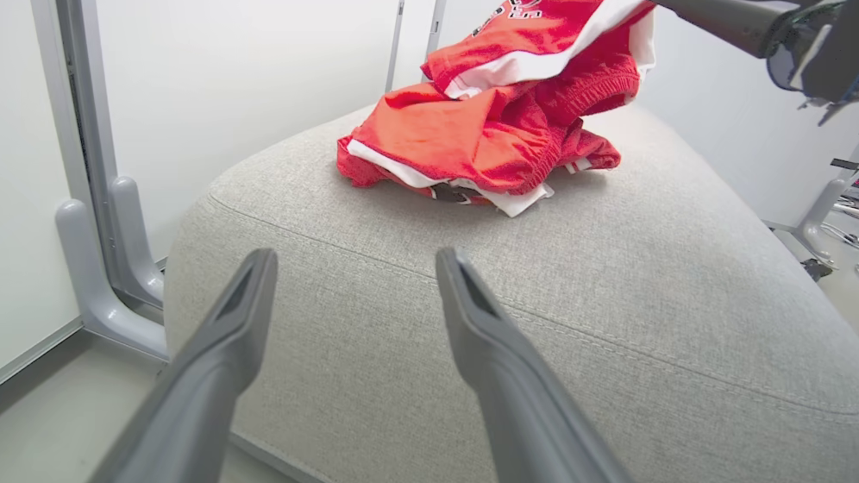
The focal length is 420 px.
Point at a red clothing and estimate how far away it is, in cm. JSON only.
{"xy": [500, 123], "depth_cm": 31.1}
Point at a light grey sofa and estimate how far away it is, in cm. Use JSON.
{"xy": [596, 296], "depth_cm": 26.0}
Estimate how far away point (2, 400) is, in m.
0.515
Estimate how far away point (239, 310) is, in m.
0.083
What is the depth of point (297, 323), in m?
0.306
